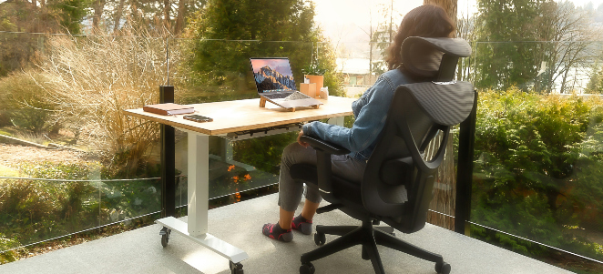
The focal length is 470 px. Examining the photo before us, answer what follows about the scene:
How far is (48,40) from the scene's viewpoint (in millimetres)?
2776

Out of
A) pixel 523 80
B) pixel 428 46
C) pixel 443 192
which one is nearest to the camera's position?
pixel 428 46

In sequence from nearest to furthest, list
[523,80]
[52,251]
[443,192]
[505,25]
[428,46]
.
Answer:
[428,46] → [52,251] → [523,80] → [443,192] → [505,25]

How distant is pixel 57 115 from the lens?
3.12 m

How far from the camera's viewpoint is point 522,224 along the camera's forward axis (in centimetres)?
309

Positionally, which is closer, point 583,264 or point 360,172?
point 360,172

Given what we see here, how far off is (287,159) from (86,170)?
1538mm

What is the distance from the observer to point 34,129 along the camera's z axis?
292 cm

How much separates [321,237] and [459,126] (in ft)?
4.24

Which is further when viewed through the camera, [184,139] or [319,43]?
[319,43]

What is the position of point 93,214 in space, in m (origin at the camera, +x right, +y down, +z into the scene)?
(-1.34, 0.50, 2.94)

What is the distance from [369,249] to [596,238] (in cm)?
155

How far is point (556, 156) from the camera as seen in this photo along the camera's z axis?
9.73ft

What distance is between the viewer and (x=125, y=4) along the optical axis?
20.1 feet

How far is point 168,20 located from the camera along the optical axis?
6.31 metres

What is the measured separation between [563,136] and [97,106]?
10.6 ft

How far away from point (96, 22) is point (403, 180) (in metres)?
4.61

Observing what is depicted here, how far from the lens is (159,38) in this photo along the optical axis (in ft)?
10.8

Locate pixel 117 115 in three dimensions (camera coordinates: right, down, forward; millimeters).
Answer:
(-1406, -166, 3505)

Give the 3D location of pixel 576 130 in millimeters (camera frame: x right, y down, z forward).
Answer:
(1695, -38, 2937)

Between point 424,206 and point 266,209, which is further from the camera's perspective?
point 266,209

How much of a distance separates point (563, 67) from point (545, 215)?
94cm

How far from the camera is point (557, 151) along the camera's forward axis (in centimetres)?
296
